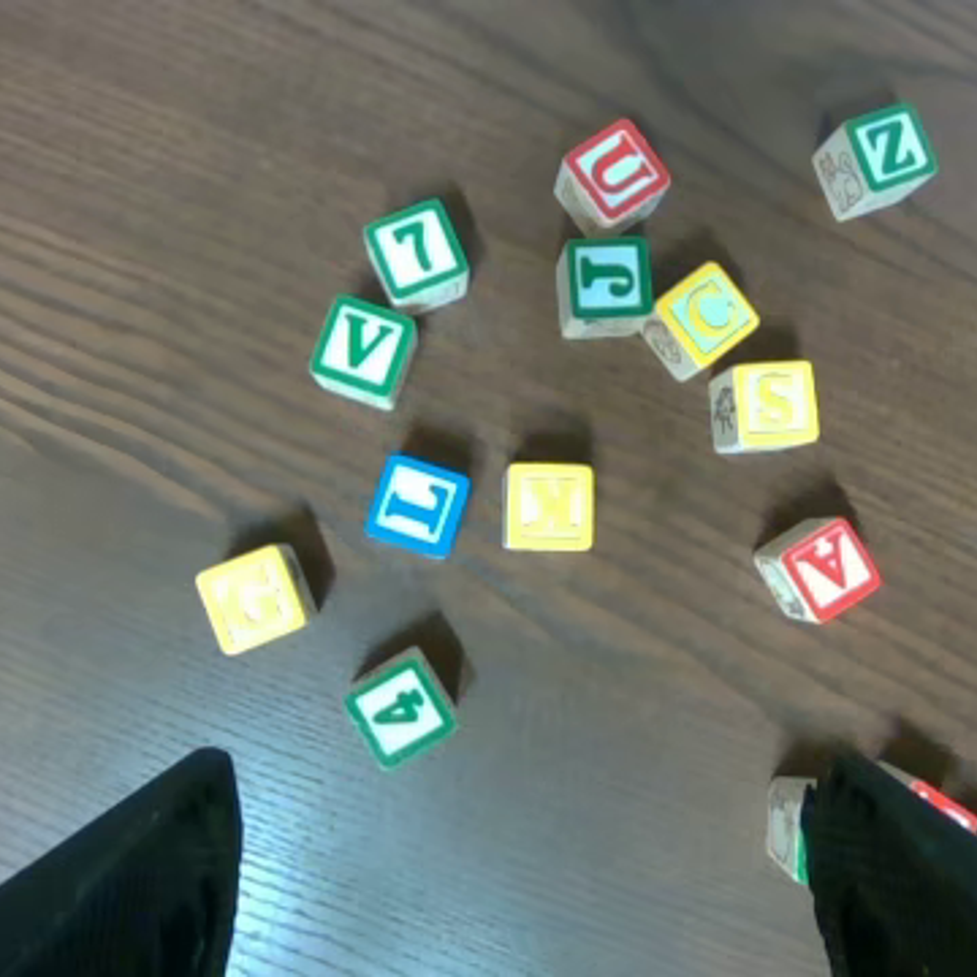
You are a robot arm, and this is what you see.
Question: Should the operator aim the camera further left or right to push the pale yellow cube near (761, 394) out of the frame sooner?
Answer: Left

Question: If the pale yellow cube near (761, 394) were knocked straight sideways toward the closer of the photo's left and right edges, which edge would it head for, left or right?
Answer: Right

